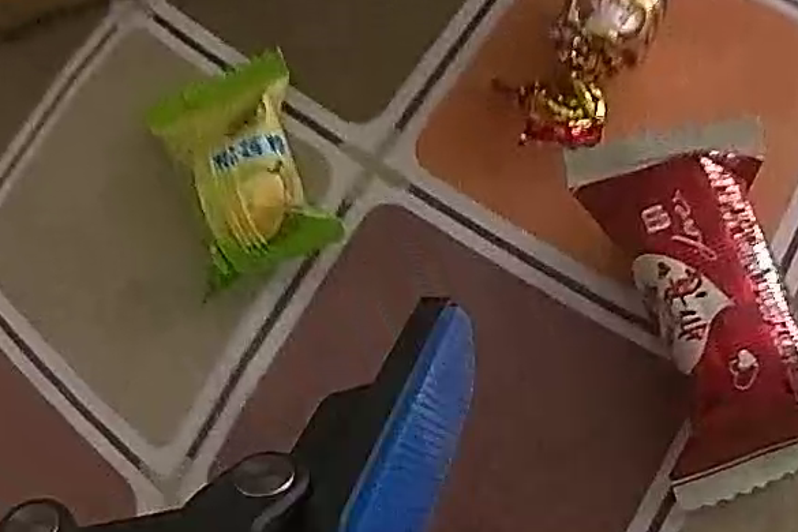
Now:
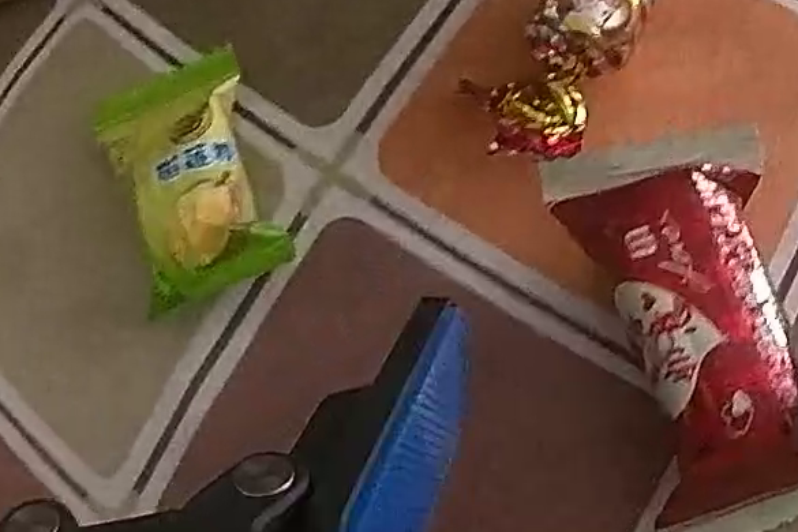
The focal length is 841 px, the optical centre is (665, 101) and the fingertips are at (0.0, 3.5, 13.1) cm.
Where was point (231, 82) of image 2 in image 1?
[280, 83]
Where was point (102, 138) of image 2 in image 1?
[160, 132]
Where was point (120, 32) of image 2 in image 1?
[172, 39]
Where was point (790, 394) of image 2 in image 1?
[790, 352]
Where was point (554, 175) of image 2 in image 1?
[577, 162]
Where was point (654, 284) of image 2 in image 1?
[668, 255]
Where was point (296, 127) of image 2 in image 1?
[341, 124]
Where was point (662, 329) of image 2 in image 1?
[675, 294]
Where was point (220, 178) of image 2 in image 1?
[273, 166]
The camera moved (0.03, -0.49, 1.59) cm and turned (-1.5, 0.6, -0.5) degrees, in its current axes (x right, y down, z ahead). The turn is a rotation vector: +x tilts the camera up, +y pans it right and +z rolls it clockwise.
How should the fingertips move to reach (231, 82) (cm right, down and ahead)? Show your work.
In image 1: (280, 83)
Lens distortion: too large to triangulate
Depth ≈ 13.1 cm
Right of the camera ≈ -7.5 cm
Down from the camera ≈ -0.3 cm
Offset = (right, down, depth) - fingertips = (-7.5, -0.3, 13.1) - (0.0, 3.5, 13.1) = (-7.5, -3.8, 0.0) cm
Would closing now pinch that exact spot? no
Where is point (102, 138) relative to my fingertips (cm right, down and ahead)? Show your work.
In image 1: (160, 132)
Lens distortion: too large to triangulate
Depth ≈ 12.4 cm
Right of the camera ≈ -9.9 cm
Down from the camera ≈ 0.7 cm
Offset = (right, down, depth) - fingertips = (-9.9, 0.7, 12.4) - (0.0, 3.5, 13.1) = (-9.9, -2.8, -0.7) cm
Would closing now pinch that exact spot? no
